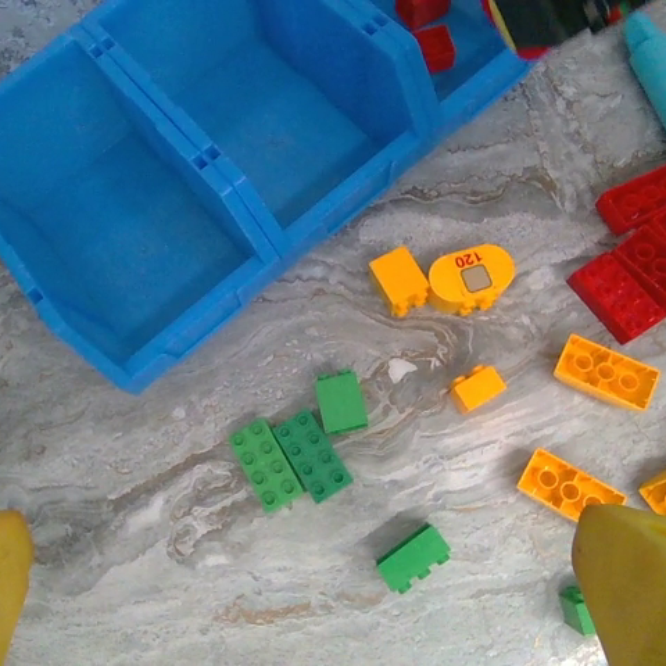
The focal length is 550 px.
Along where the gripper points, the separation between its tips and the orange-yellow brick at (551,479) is 228 mm.
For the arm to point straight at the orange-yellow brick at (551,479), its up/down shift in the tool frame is 181 mm down.
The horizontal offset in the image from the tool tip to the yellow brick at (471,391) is 123 mm right.
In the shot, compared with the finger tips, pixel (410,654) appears lower.
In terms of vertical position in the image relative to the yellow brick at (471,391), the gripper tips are further down.
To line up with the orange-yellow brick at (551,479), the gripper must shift right.
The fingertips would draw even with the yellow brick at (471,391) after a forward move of 262 mm.
